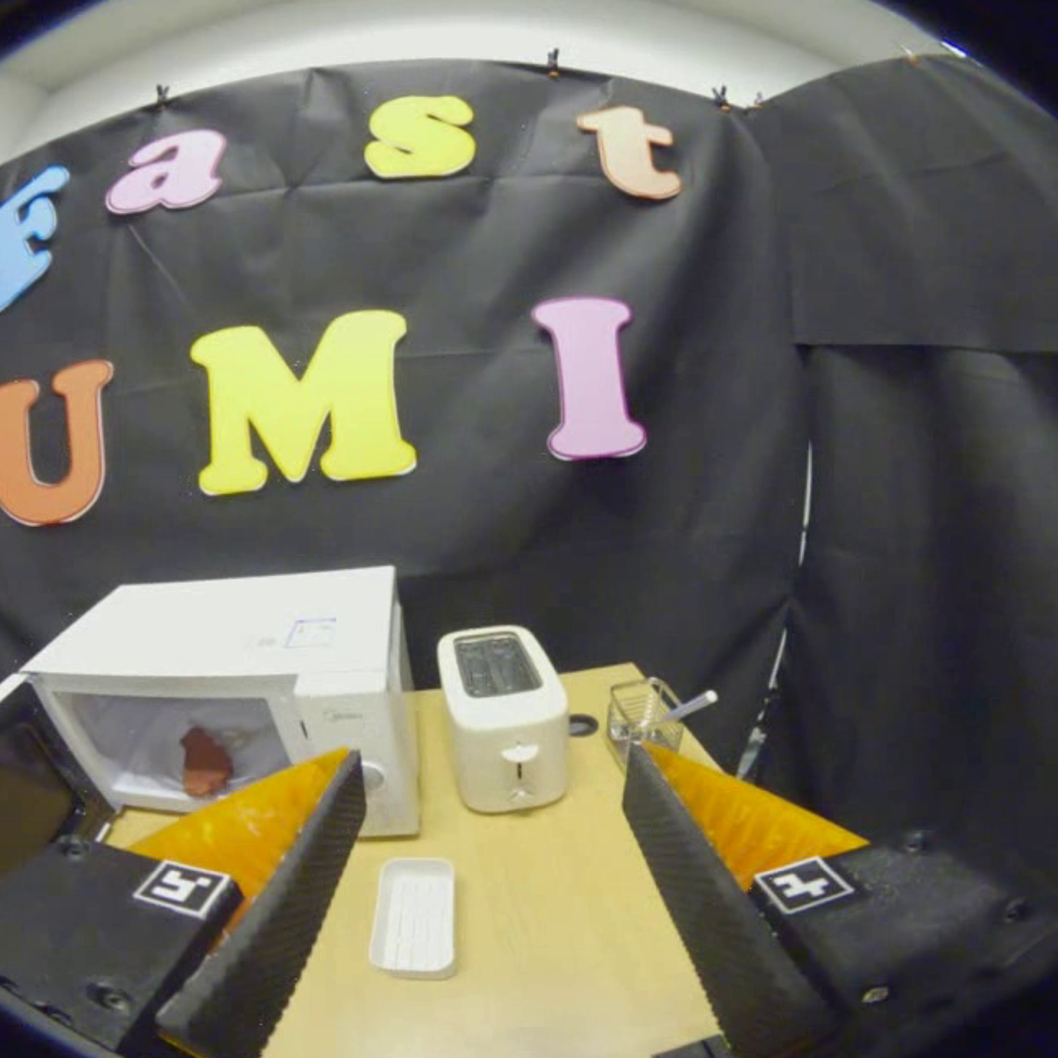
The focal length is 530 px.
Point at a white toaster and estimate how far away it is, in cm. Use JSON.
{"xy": [501, 714], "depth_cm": 51.8}
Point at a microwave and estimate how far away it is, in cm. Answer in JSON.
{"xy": [238, 655], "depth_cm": 47.0}
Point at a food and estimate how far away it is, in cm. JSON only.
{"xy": [205, 758], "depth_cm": 56.1}
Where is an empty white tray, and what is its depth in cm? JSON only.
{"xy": [414, 914], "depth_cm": 39.0}
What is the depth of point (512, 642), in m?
0.681
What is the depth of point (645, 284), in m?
0.773
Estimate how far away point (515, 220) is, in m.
0.741
